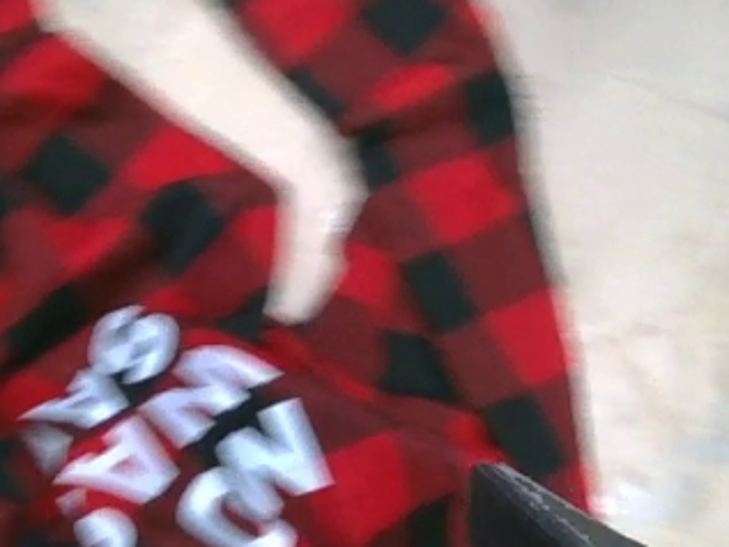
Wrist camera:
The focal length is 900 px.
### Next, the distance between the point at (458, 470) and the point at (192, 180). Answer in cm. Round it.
17

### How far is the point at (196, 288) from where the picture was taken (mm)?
385

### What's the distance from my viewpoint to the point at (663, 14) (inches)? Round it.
20

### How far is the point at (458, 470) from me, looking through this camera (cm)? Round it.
36

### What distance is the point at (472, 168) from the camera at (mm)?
446

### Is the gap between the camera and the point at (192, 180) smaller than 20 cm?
No

